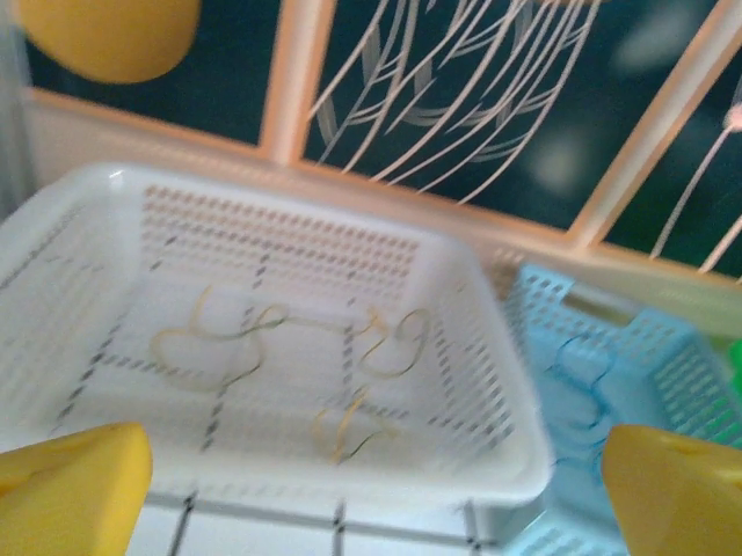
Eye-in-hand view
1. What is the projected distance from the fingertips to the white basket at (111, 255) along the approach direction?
11.4 inches forward.
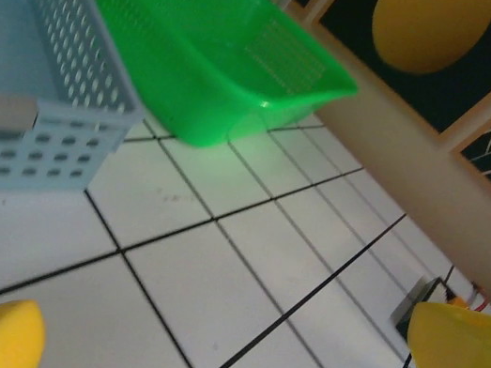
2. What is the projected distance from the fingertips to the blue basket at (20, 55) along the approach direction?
10.7 inches forward.
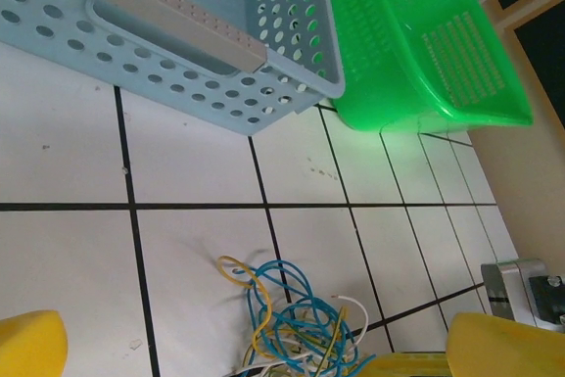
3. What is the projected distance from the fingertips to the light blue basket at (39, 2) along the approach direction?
4.7 inches forward.
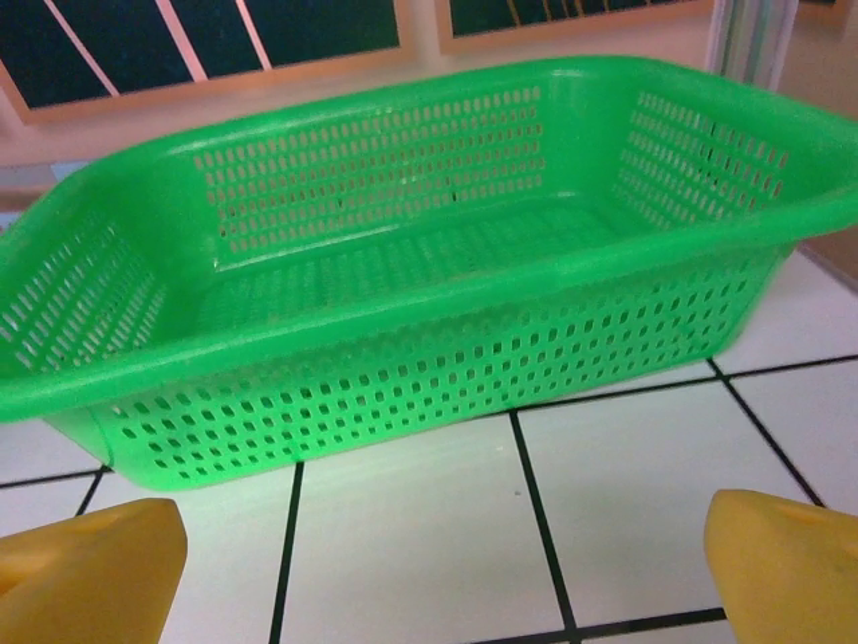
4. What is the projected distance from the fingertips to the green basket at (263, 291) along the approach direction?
10.2 inches forward.
